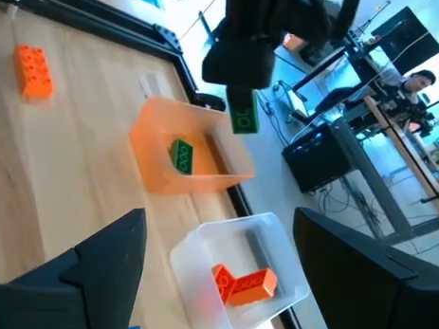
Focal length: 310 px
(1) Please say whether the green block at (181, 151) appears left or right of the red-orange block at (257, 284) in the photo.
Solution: left
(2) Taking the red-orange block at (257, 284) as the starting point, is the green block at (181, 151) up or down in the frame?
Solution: up
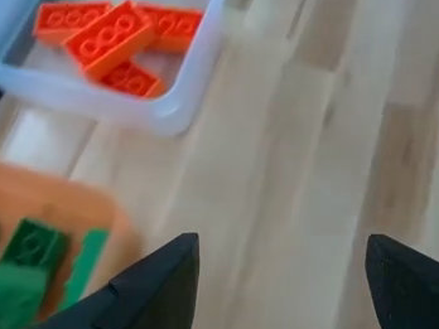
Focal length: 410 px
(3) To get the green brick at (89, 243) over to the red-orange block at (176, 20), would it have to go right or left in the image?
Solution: right
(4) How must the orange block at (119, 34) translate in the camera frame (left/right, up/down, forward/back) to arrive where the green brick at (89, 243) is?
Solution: 0.2 cm to the left, 15.5 cm down and 5.2 cm back
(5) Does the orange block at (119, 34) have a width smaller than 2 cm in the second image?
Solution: no
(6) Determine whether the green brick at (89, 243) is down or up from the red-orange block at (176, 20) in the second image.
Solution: down
